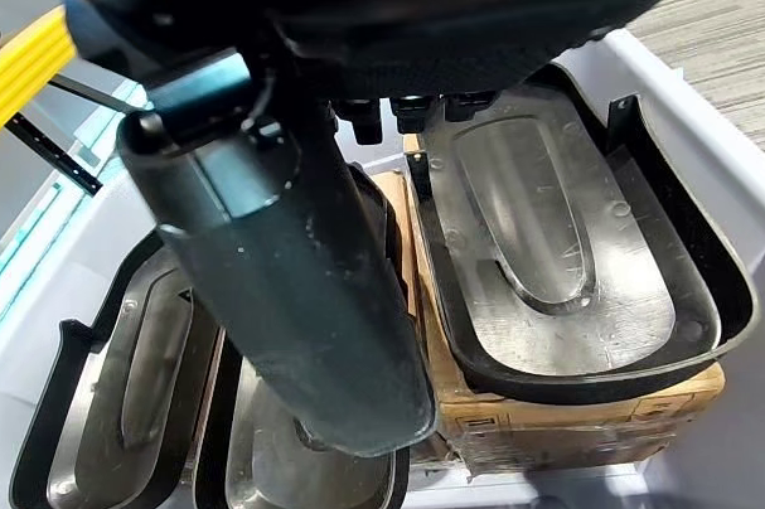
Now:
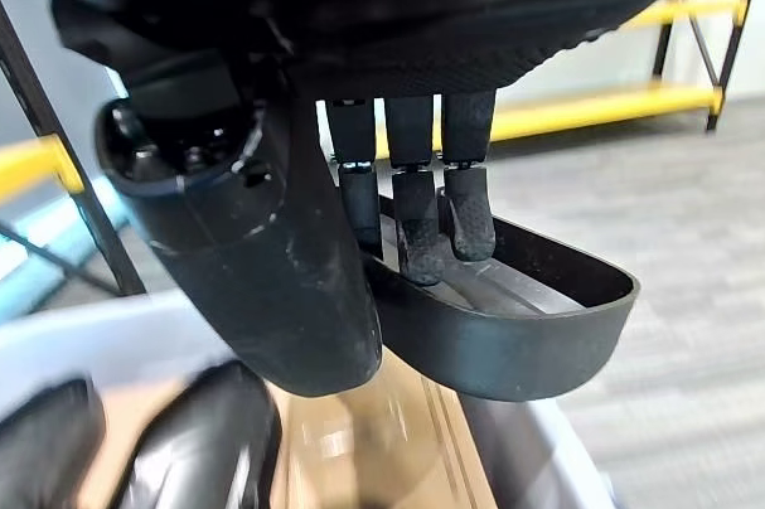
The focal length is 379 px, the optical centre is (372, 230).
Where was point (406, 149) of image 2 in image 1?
moved
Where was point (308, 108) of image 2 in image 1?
on the gripper
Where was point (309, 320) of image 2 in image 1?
on the gripper
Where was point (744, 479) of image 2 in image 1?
out of view
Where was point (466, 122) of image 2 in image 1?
moved
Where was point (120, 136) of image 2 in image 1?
on the gripper
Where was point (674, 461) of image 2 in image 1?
out of view
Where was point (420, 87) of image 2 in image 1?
on the gripper
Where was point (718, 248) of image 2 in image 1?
out of view
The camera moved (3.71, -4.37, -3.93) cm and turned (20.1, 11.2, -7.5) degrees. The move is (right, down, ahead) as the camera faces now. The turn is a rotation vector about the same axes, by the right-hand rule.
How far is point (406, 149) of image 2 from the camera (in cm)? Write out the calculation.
Match in image 1: it moved, so can't triangulate
Estimated depth ~ 13.5 cm
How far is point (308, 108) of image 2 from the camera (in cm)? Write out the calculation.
Match in image 1: it moves with the camera, so can't triangulate
Estimated depth ~ 6.3 cm
